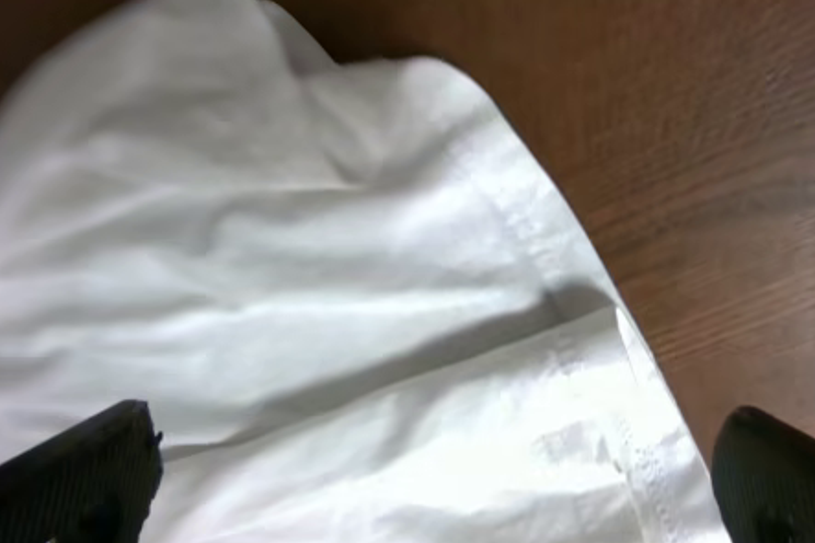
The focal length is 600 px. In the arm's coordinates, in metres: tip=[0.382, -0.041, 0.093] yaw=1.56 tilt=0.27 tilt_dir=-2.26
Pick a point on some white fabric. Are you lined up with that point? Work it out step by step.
White fabric: pixel (247, 234)
Going straight down, the gripper lands at: (506, 243)
Error right in the image ≈ -0.092 m
Error up in the image ≈ -0.004 m
Image right, in the arm's axes = (cos(yaw), sin(yaw)) = (cos(1.56), sin(1.56)) = (0.011, 1.000)
Image up, in the arm's axes = (-sin(yaw), cos(yaw)) = (-1.000, 0.011)
Move = error right · image right + error up · image up = -0.092 · (0.011, 1.000) + (-0.004) · (-1.000, 0.011) = (0.003, -0.092) m
Goal = tip + move = (0.382, -0.041) + (0.003, -0.092) = (0.385, -0.133) m
Length of the move = √(0.003² + (-0.092)²) = 0.092 m
Lined up (within 0.02 m)? 0.092 ≥ 0.02, so no
